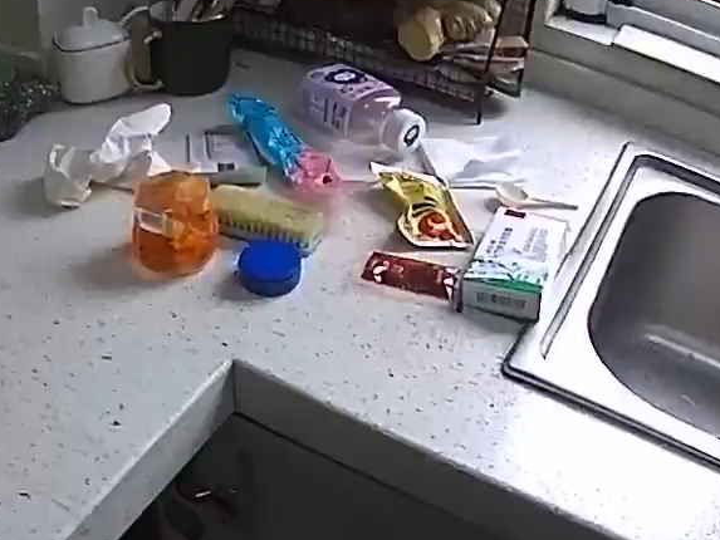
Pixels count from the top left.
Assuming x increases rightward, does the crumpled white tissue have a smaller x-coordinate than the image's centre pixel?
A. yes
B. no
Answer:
A
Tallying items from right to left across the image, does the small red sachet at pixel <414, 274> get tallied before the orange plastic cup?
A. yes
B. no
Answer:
A
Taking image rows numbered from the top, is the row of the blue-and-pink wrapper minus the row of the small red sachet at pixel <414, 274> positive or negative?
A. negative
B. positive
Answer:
A
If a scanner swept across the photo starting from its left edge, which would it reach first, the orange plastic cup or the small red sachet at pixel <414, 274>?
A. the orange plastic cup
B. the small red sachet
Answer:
A
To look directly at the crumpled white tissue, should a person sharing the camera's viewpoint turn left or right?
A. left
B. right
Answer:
A
